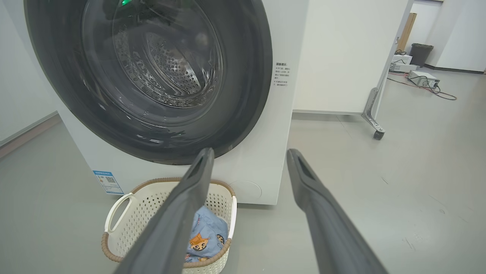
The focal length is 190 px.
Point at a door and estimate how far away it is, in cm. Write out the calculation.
Position in the image: (246, 94)
Edges: (49, 82), (270, 82)
Size in pixels = 270 - 49 = 221 px
Actual size ≈ 41.3 cm
Distance from the camera = focal length * actual size / size in pixels = 190 * 41.3 / 221 = 35.5 cm
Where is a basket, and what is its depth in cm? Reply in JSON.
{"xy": [125, 228], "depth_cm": 44.8}
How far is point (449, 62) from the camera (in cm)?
227.5
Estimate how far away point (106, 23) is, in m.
0.334
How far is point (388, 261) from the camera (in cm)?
47.1
